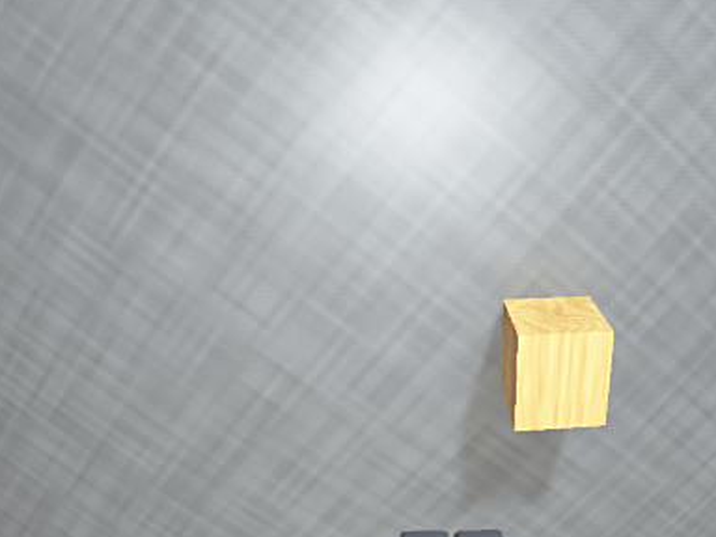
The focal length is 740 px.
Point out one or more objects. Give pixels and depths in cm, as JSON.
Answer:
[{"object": "block", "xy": [556, 362], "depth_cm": 22.6}]

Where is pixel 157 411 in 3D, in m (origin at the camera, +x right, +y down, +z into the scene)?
(-0.076, 0.053, 0.271)

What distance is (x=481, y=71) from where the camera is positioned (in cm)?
22.9

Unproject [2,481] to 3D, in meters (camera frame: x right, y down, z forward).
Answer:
(-0.154, 0.089, 0.286)

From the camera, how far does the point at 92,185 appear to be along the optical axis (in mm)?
244

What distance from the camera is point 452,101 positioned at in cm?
23.2

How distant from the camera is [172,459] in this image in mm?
278

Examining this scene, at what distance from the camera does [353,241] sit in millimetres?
248

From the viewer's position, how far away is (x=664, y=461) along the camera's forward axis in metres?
0.27

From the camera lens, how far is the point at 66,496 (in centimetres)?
28.6

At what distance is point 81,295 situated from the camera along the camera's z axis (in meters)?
0.26
